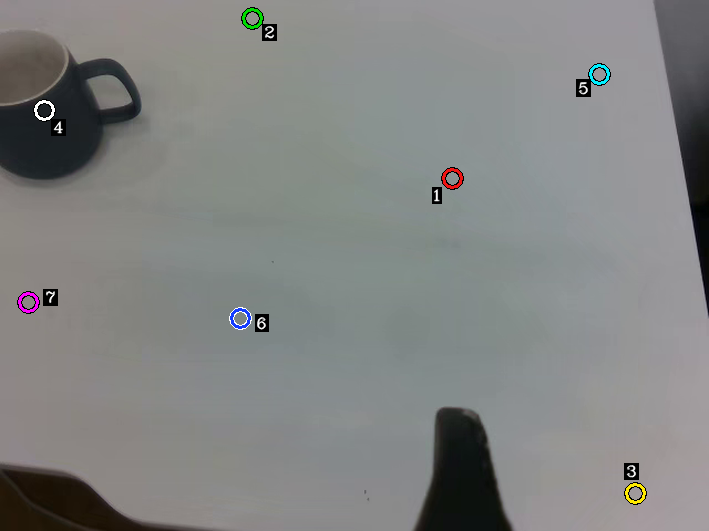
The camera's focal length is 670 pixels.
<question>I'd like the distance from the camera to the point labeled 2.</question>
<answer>64.9cm</answer>
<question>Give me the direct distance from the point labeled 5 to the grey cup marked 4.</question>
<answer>48.2cm</answer>
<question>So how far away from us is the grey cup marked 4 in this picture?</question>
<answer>49.0cm</answer>
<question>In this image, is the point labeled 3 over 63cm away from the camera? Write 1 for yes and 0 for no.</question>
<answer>0</answer>
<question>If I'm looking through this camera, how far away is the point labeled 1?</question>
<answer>57.2cm</answer>
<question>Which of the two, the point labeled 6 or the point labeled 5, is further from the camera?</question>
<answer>The point labeled 5</answer>
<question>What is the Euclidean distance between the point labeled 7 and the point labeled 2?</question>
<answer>33.7cm</answer>
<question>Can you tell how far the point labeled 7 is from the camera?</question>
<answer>50.2cm</answer>
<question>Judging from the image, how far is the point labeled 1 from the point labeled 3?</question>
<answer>27.7cm</answer>
